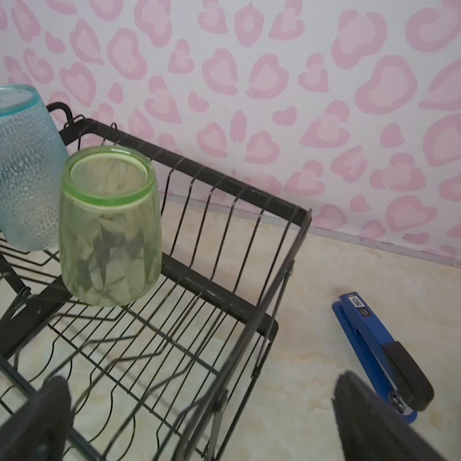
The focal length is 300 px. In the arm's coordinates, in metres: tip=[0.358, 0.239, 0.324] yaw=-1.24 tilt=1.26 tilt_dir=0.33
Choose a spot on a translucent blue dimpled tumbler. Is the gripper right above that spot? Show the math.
Translucent blue dimpled tumbler: pixel (14, 170)
Where the gripper would land: (200, 444)
Gap right in the picture ≈ -0.138 m
Gap up in the picture ≈ 0.158 m
Picture right, in the arm's axes = (cos(yaw), sin(yaw)) = (cos(-1.24), sin(-1.24)) = (0.325, -0.946)
Picture up, in the arm's axes = (-sin(yaw), cos(yaw)) = (0.946, 0.325)
Move = gap right * picture right + gap up * picture up = -0.138 * (0.325, -0.946) + 0.158 * (0.946, 0.325) = (0.105, 0.182) m
Target = tip + move = (0.358, 0.239) + (0.105, 0.182) = (0.463, 0.421) m
Distance to move = sqrt(0.105^2 + 0.182^2) = 0.210 m
Lined up (within 0.02 m)? 0.210 >= 0.02, so no
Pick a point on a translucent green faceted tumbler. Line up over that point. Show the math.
Translucent green faceted tumbler: pixel (109, 225)
Where the gripper would land: (200, 444)
Gap right in the picture ≈ -0.056 m
Gap up in the picture ≈ 0.104 m
Picture right, in the arm's axes = (cos(yaw), sin(yaw)) = (cos(-1.24), sin(-1.24)) = (0.325, -0.946)
Picture up, in the arm's axes = (-sin(yaw), cos(yaw)) = (0.946, 0.325)
Move = gap right * picture right + gap up * picture up = -0.056 * (0.325, -0.946) + 0.104 * (0.946, 0.325) = (0.080, 0.087) m
Target = tip + move = (0.358, 0.239) + (0.080, 0.087) = (0.438, 0.326) m
Distance to move = sqrt(0.080^2 + 0.087^2) = 0.118 m
Already lined up (within 0.02 m)? 0.118 >= 0.02, so no
